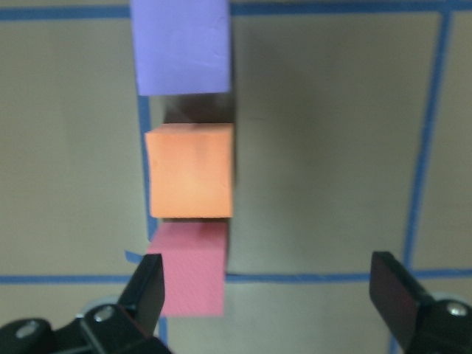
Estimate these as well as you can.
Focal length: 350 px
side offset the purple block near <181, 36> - left: 2.1 in
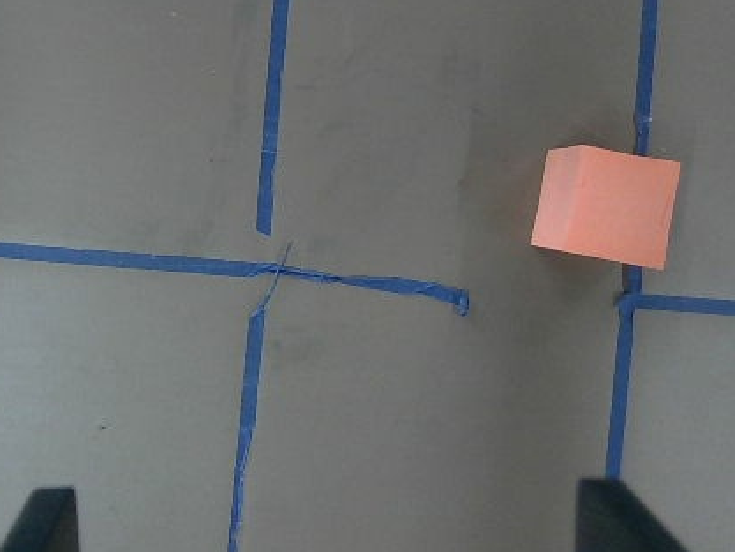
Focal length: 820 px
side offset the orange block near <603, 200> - right: 7.1 in
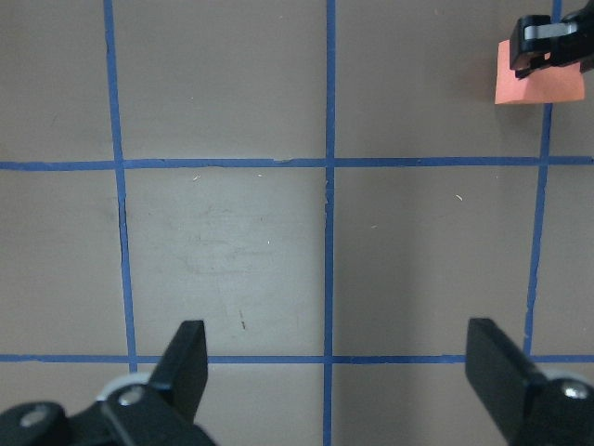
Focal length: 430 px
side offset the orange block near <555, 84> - right: 8.7 in
